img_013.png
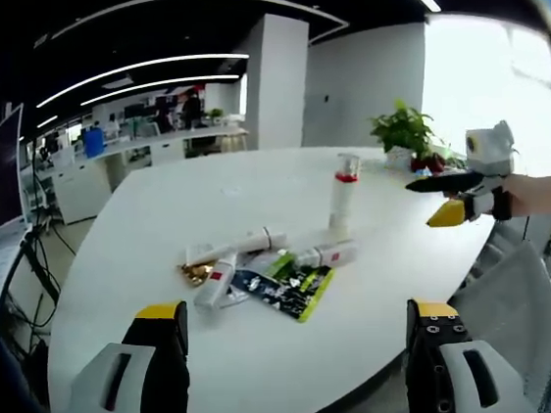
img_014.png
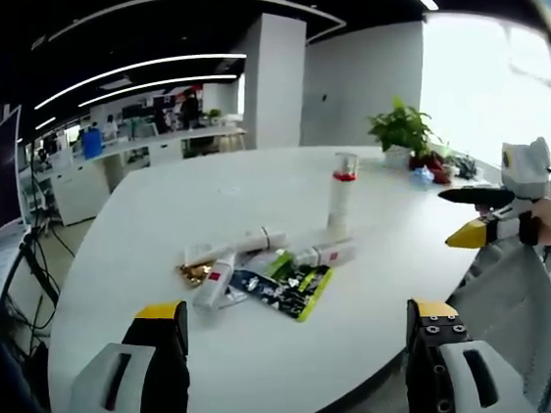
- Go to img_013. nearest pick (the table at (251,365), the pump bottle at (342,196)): the table
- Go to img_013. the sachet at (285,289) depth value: 28.3 cm
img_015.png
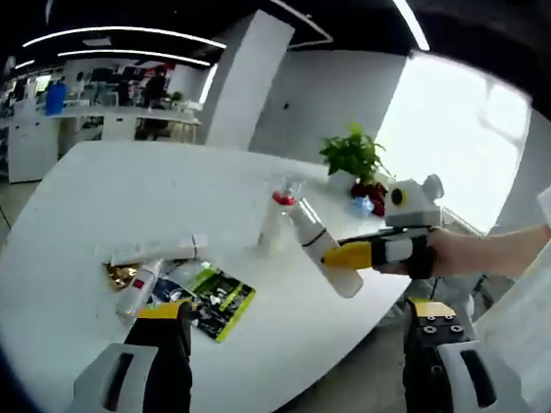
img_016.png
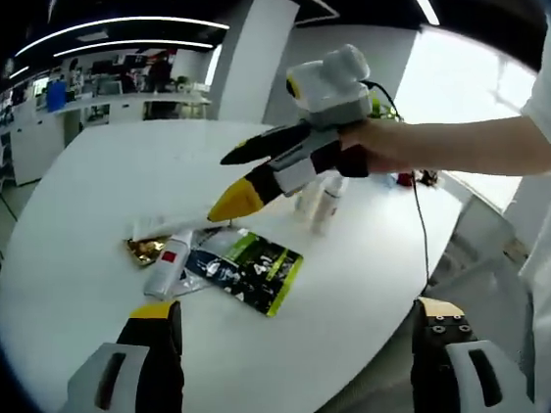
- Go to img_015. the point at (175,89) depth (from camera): 457.3 cm
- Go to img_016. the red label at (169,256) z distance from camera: 20.1 cm
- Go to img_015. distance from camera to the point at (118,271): 24.2 cm
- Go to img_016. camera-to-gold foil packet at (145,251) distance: 23.2 cm
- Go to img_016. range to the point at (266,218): 37.2 cm
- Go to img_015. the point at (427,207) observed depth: 20.3 cm
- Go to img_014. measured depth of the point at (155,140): 214.3 cm
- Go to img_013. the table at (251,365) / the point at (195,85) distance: 608.7 cm
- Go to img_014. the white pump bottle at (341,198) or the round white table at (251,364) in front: the round white table
